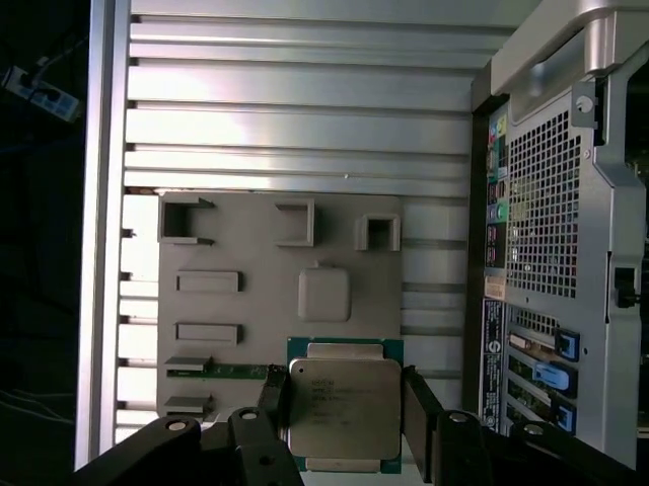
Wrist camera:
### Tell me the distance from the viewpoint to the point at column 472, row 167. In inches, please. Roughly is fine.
It's 14 in away.

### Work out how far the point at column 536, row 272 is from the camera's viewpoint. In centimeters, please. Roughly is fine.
I'd estimate 26 cm.

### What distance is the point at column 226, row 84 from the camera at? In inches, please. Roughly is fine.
I'd say 14 in.

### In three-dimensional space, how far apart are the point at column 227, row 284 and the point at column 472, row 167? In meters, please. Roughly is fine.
I get 0.24 m.

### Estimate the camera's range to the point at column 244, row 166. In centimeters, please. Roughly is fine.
Roughly 37 cm from the viewpoint.

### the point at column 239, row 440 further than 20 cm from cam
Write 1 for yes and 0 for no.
0

